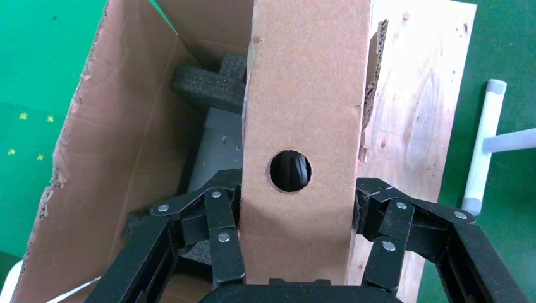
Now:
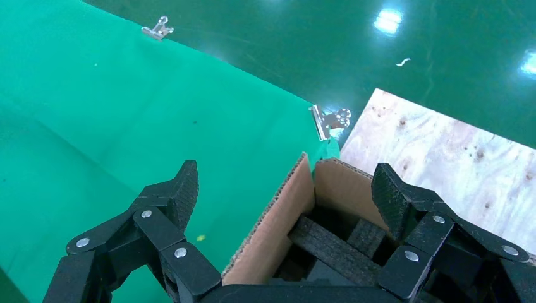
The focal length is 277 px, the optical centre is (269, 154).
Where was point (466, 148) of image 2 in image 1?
out of view
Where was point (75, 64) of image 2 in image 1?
out of view
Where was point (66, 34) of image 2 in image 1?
out of view
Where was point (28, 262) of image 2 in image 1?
out of view
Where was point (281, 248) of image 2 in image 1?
[169, 101]
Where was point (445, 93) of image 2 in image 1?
out of view
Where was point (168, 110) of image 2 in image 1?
[19, 13]
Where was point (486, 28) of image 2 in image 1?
out of view
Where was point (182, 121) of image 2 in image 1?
[41, 20]
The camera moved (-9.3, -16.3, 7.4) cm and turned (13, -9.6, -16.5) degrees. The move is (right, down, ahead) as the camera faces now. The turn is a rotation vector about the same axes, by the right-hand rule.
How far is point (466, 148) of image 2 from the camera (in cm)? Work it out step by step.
Same point in image 1: out of view, so can't triangulate
Estimated depth ≈ 45.6 cm
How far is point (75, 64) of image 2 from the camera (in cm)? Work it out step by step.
Same point in image 1: out of view, so can't triangulate
Estimated depth ≈ 69.9 cm
